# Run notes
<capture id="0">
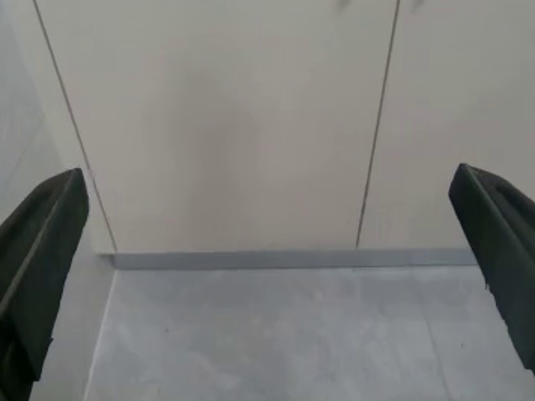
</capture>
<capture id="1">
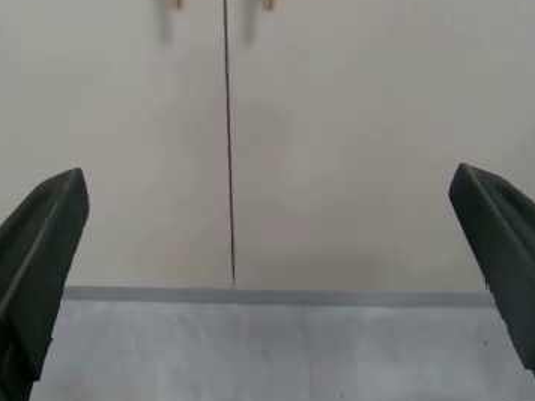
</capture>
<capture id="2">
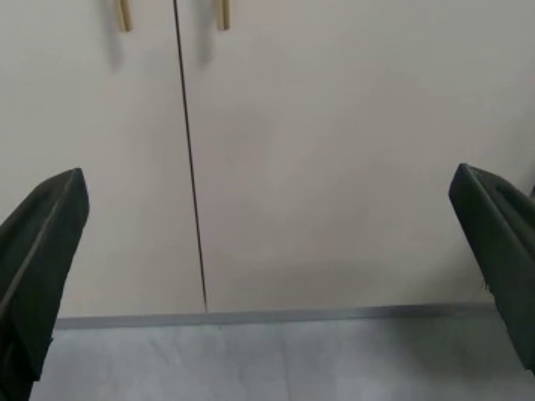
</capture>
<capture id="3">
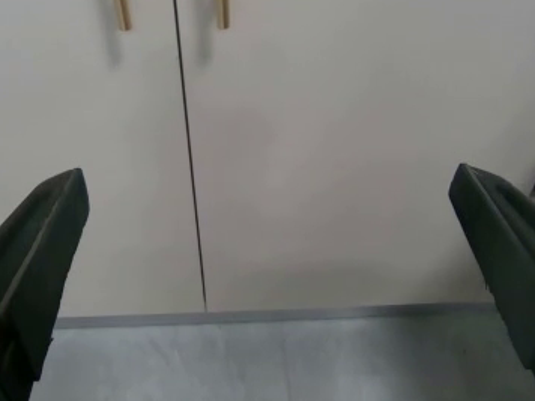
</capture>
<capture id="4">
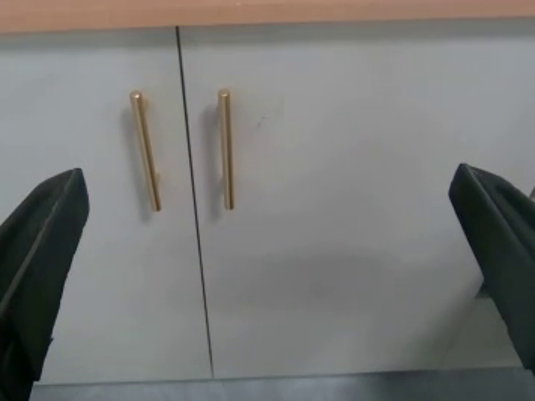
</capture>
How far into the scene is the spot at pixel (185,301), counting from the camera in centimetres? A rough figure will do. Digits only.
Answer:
65
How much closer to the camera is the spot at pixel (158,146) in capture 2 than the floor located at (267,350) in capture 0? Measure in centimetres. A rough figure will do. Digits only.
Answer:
30
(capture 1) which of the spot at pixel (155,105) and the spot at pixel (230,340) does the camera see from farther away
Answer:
spot at pixel (230,340)
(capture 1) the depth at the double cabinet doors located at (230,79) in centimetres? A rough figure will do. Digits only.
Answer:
48
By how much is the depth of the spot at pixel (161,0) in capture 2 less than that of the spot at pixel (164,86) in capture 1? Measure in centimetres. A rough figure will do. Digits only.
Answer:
10
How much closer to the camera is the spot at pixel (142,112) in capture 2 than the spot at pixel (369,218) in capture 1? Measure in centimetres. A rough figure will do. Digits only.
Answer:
17
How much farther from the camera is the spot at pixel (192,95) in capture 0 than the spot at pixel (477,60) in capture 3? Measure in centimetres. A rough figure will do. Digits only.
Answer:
13
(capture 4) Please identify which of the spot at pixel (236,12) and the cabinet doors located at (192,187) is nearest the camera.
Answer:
spot at pixel (236,12)
